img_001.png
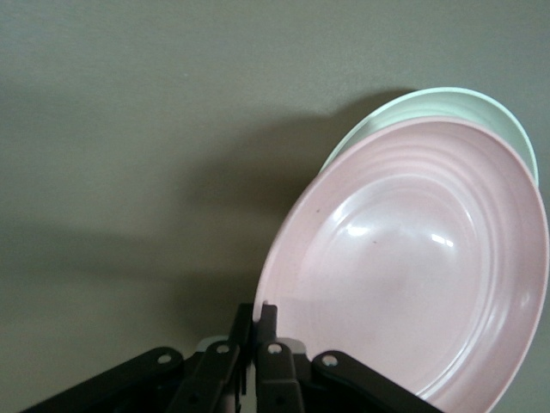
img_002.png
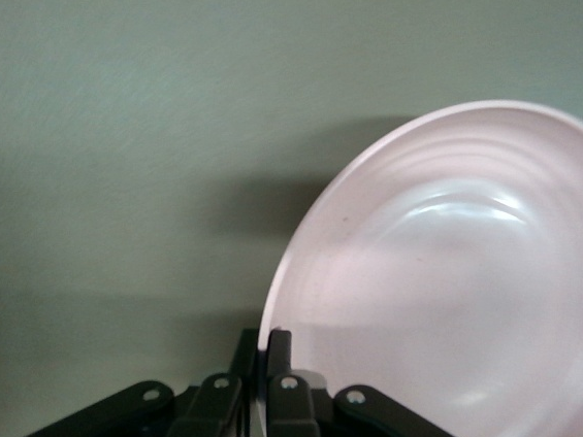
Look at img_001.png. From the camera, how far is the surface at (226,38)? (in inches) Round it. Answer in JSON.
{"result_in": 8}
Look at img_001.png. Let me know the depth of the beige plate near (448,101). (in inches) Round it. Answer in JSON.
{"result_in": 9}
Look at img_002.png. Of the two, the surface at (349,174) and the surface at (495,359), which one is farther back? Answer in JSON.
{"result": "surface at (495,359)"}
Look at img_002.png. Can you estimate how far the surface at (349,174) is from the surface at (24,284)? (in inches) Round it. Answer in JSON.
{"result_in": 7}
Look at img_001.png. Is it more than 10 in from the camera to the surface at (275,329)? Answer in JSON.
{"result": false}
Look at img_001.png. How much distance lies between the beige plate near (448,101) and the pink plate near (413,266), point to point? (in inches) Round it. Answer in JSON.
{"result_in": 5}
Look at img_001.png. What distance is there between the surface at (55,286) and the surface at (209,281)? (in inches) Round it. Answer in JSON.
{"result_in": 4}
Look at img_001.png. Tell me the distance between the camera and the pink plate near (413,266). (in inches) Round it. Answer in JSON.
{"result_in": 8}
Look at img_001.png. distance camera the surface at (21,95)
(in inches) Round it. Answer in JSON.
{"result_in": 7}
